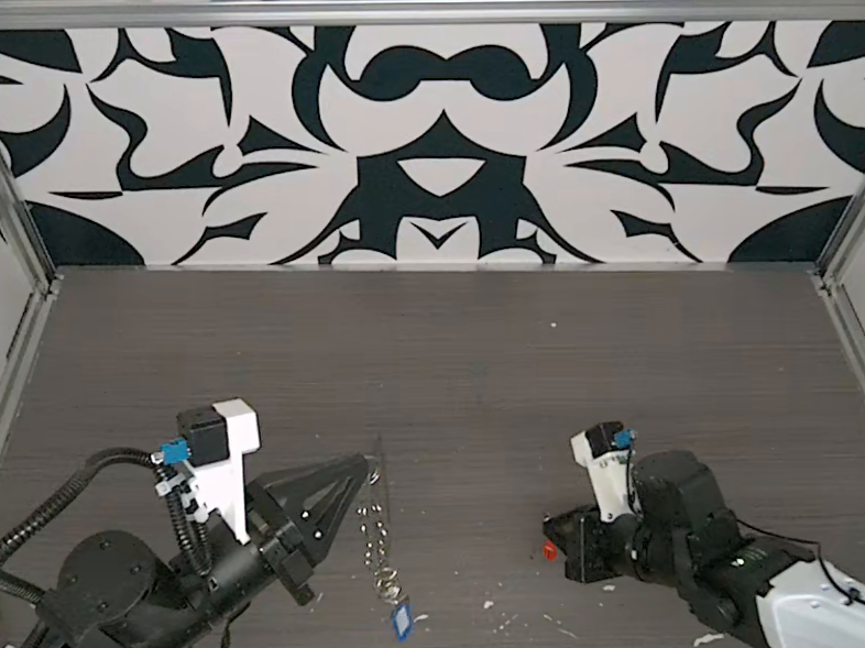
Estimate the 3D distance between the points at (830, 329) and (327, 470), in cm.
90.3
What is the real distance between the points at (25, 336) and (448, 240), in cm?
63.5
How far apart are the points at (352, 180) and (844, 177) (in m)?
0.685
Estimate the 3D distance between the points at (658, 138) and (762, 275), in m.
0.290
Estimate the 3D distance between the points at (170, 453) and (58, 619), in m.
0.117
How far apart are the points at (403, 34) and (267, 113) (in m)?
0.212
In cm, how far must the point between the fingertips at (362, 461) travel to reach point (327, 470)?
3.3
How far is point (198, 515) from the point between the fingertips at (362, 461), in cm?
13.0
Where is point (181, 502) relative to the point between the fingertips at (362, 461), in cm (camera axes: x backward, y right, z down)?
8.4, -11.4, 1.6
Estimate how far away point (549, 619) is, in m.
0.899
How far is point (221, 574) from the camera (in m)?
0.564
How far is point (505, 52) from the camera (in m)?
1.021
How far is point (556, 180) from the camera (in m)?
1.166
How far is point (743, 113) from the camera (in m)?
1.085
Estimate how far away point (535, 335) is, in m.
1.191
